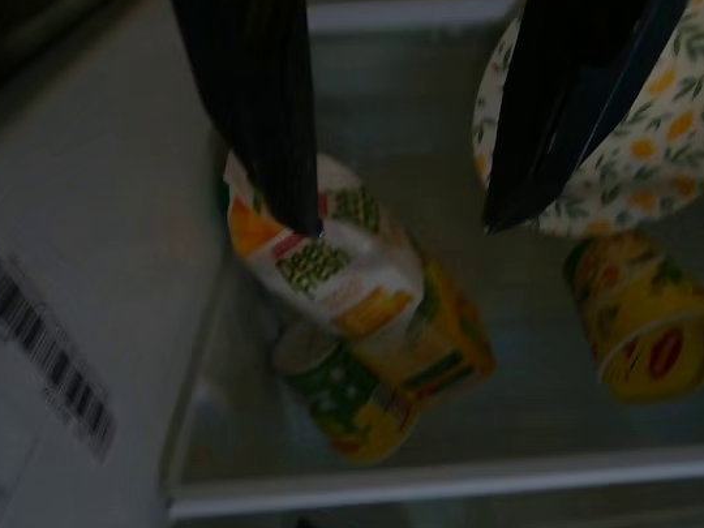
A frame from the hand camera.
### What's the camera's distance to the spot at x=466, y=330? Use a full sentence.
From the lens, the spot at x=466, y=330 is about 24.5 cm away.

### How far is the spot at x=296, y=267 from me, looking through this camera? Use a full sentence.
Seen from the camera, the spot at x=296, y=267 lies at a depth of 20.5 cm.

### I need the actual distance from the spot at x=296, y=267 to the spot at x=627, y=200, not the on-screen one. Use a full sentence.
Going straight from the spot at x=296, y=267 to the spot at x=627, y=200 covers 16.7 cm.

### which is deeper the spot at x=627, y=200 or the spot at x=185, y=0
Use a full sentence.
Of the spot at x=627, y=200 and the spot at x=185, y=0, the one farther from the camera is the spot at x=627, y=200.

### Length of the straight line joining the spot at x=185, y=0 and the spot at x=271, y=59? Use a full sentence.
The distance separating the spot at x=185, y=0 and the spot at x=271, y=59 is roughly 1.2 cm.

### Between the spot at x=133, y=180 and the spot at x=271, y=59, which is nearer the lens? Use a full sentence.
In the comparison between the spot at x=271, y=59 and the spot at x=133, y=180, the closer to the camera is the spot at x=271, y=59.

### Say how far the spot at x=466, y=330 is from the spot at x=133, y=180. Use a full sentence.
The estimated distance from the spot at x=133, y=180 to the spot at x=466, y=330 is 16.5 cm.

